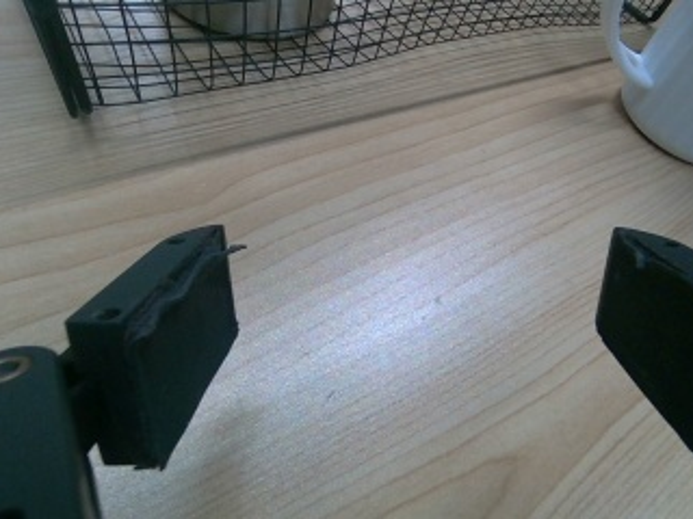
Prompt: nearer the camera? pixel column 328, row 444 or pixel column 360, row 219
Tell me briefly.
Response: Pixel column 328, row 444 is closer.

Prompt: How much distance separates the camera from pixel column 479, row 180? (Unit: centimetres) Tell me briefly.
Response: About 19.9 cm from the camera.

Prompt: Distance of pixel column 655, row 262 from the lens? (Unit: centimetres) Tell me briefly.
Response: Looks like 8.1 cm.

Prompt: Please report the distance between the lens and pixel column 542, row 405. (Unit: centimetres) Tell me briefly.
Response: Depth: 14.6 cm.

Prompt: Estimate how far from the lens pixel column 516, row 245 is. (Unit: centimetres) Tell me briefly.
Response: Close to 18.1 cm.

